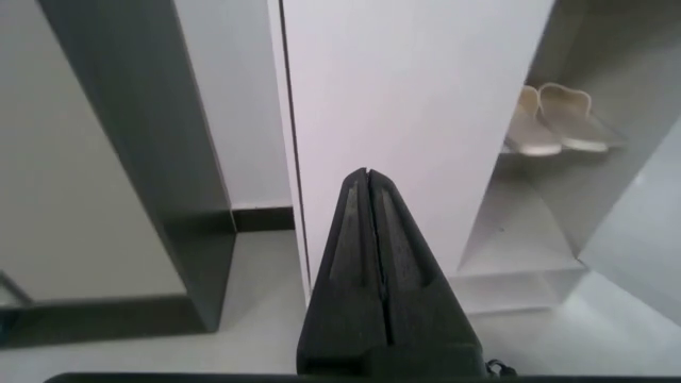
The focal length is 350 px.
What distance separates the cream slippers at (560, 117) from the camera? In m, please.
Approximately 0.525 m

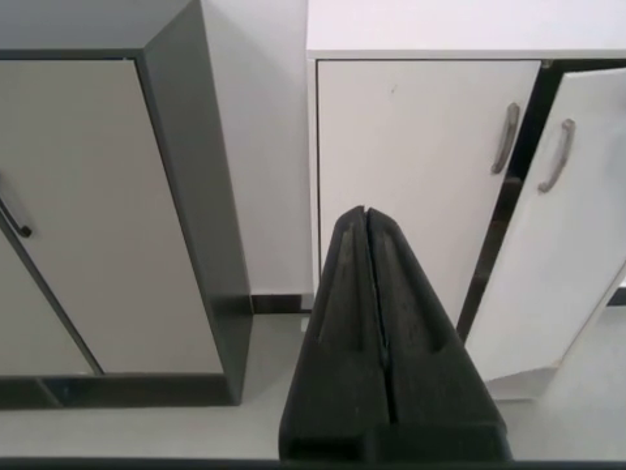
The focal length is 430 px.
What distance separates the ajar door at (607, 222) from the camera? In m, please.
Approximately 0.590 m

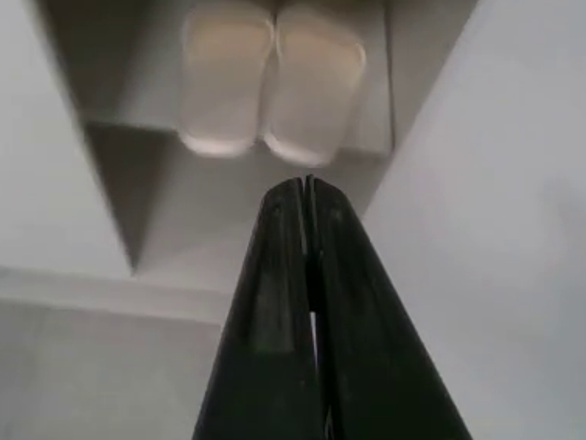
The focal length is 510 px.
What distance separates point (83, 69) from the camera? In m, please.
Approximately 0.524 m

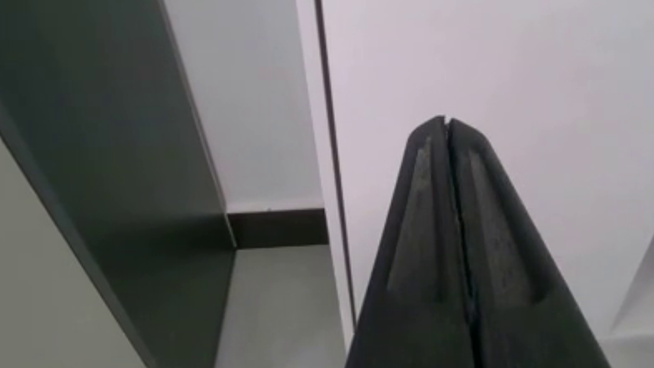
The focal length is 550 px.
What distance separates the floor at (272, 303) from the camera? In m, please.
Approximately 0.738 m

